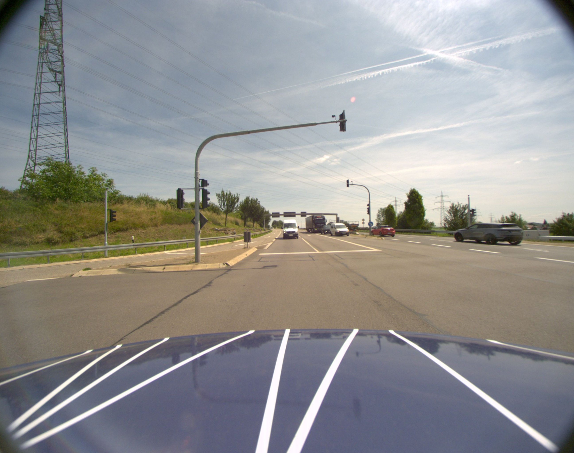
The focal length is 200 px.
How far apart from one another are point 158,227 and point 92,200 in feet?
23.3

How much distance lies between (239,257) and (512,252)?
600 inches

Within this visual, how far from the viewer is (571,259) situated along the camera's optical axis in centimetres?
898

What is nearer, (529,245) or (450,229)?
(529,245)

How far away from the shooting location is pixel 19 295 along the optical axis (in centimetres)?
567

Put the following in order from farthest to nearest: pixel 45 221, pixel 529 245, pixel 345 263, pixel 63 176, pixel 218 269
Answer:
pixel 63 176 → pixel 45 221 → pixel 529 245 → pixel 345 263 → pixel 218 269

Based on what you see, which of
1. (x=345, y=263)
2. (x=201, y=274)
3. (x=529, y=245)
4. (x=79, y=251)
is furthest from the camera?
(x=529, y=245)

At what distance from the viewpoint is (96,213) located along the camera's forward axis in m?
18.5

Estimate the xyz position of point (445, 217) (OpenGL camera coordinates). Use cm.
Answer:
(2591, 184, -3330)

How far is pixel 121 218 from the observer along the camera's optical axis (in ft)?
61.6

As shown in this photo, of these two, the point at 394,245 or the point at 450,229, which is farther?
the point at 450,229

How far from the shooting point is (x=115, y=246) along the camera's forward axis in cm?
1588

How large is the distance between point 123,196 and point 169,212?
14.7ft

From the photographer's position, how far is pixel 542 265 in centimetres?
752

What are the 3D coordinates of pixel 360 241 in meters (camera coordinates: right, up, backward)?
(6.89, -1.22, -19.18)

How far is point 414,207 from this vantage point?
1603 inches

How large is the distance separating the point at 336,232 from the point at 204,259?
20.8 metres

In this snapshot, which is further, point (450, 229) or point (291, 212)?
point (291, 212)

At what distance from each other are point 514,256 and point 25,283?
2040cm

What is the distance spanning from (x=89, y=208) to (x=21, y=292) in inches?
666

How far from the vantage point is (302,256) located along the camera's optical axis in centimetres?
1136

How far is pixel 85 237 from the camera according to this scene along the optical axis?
615 inches

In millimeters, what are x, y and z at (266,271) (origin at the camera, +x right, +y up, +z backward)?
(-824, -1626, -7644)
